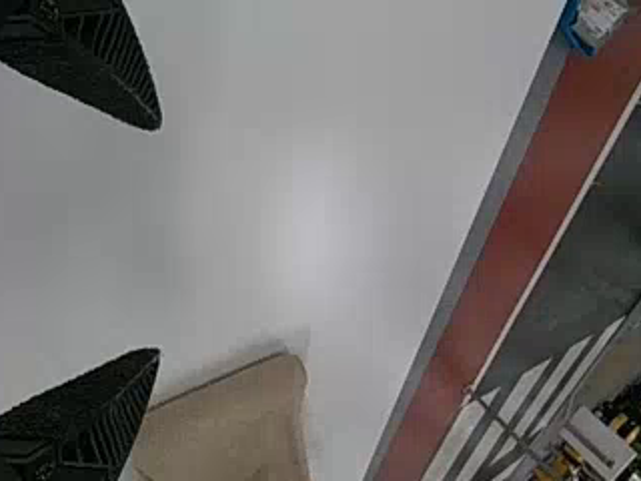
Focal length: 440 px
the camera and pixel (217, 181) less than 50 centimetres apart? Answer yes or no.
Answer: yes
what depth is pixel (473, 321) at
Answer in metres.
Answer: ~2.791 metres
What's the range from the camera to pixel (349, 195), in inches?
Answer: ~14.9 inches
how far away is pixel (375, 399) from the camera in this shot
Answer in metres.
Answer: ~0.633 metres
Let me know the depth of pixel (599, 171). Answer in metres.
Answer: ~2.643 metres
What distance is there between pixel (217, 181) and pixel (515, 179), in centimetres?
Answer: ~210.7 centimetres
